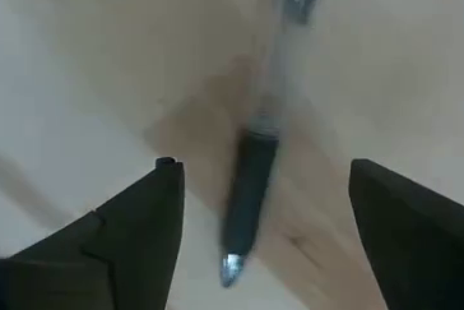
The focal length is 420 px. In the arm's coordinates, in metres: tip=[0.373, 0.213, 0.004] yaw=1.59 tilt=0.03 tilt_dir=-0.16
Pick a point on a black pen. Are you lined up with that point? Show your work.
Black pen: pixel (274, 77)
Going straight down, the gripper lands at: (267, 154)
Offset right in the picture: about 0.002 m
Offset up in the picture: about 0.022 m
Picture right, in the arm's axes = (cos(yaw), sin(yaw)) = (cos(1.59), sin(1.59)) = (-0.019, 1.000)
Picture up, in the arm's axes = (-sin(yaw), cos(yaw)) = (-1.000, -0.019)
Move = offset right * picture right + offset up * picture up = 0.002 * (-0.019, 1.000) + 0.022 * (-1.000, -0.019) = (-0.022, 0.002) m
Target = tip + move = (0.373, 0.213) + (-0.022, 0.002) = (0.351, 0.215) m
Length of the move = sqrt((-0.022)^2 + 0.002^2) = 0.022 m
Lined up (within 0.02 m)? 0.022 >= 0.02, so no
